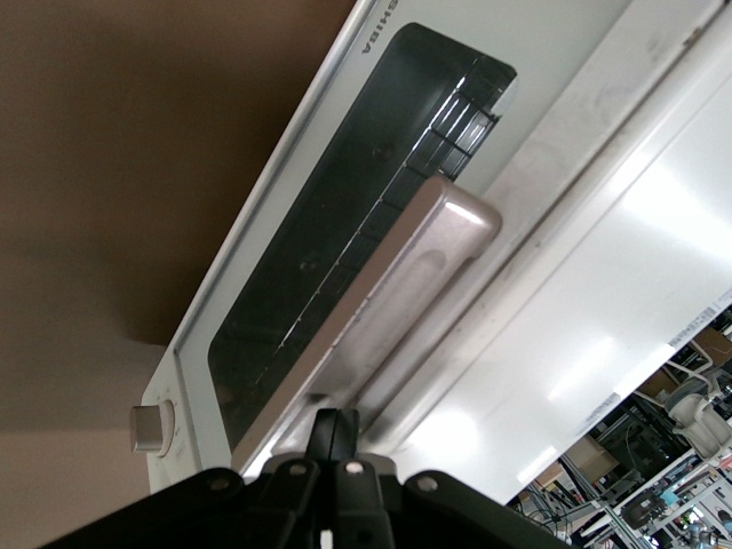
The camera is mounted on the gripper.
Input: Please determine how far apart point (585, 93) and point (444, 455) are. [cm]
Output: ~15.0 cm.
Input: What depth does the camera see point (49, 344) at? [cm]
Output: ~30.6 cm.
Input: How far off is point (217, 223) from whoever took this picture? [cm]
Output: ~30.8 cm.
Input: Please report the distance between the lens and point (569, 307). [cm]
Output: ~15.4 cm.
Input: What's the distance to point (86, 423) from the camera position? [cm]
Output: ~36.8 cm.
